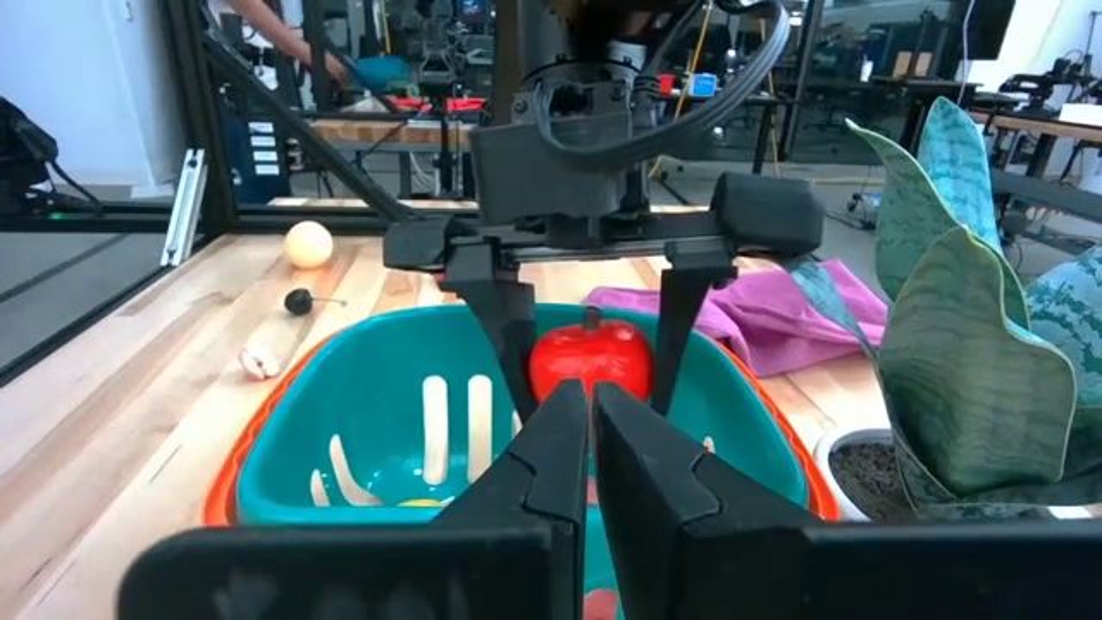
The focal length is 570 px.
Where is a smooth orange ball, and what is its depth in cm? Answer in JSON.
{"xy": [307, 241], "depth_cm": 61.6}
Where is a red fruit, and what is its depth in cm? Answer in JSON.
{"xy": [594, 352], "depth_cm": 23.8}
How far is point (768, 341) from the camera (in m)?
0.46
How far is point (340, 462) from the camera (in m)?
0.29
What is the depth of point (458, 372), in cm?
32.5
